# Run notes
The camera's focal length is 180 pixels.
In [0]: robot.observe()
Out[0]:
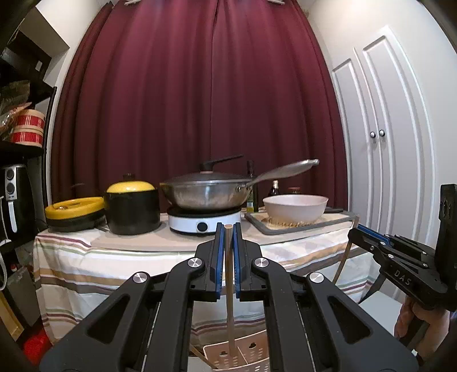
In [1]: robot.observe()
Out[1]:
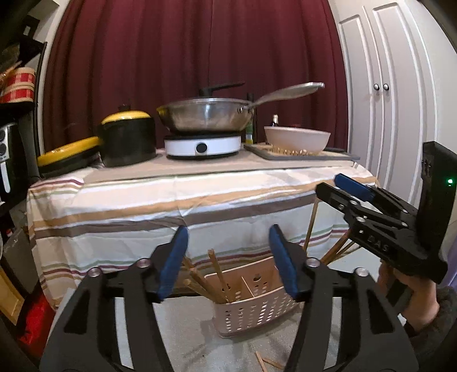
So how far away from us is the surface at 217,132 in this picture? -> around 47.2 cm
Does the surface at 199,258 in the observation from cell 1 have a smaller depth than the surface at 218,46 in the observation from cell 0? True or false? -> true
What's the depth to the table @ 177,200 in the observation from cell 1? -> around 37.4 cm
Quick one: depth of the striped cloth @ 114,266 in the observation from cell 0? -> around 35.2 cm
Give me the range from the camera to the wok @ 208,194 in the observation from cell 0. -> around 47.8 cm
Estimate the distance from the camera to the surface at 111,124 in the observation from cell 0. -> around 75.4 cm
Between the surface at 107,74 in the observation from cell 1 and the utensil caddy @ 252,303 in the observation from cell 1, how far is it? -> around 105.5 cm
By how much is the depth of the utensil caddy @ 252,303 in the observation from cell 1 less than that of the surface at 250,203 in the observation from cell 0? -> 62.1 cm
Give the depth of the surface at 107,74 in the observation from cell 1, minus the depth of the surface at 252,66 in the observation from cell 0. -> -29.3 cm
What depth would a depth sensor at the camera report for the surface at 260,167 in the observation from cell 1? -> around 46.5 cm
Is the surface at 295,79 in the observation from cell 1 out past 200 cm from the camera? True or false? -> false
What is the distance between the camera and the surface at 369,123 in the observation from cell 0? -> around 72.2 cm
